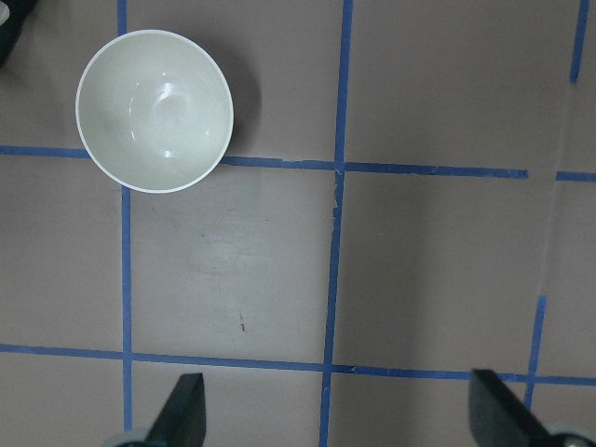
**Question:** what is distance of pixel x=383, y=331 to the camera
Use cm. Leave out the unit.
**Answer:** 50.5

**Question:** What's the as-the-crow-flies distance from pixel x=372, y=401 to pixel x=361, y=127? Use cm. Leave out the unit.
**Answer:** 32.4

**Question:** Next, the distance between pixel x=501, y=191 and pixel x=12, y=44. Use cm. Leave out the unit.
**Answer:** 55.8

**Question:** Depth to pixel x=12, y=44, please. Use cm. Leave out the unit.
**Answer:** 46.8

**Question:** what depth is pixel x=131, y=221 at
Use cm. Leave out the unit.
**Answer:** 49.5

**Question:** What distance separates pixel x=501, y=191 from the camera? Use cm. Leave out the unit.
**Answer:** 47.5

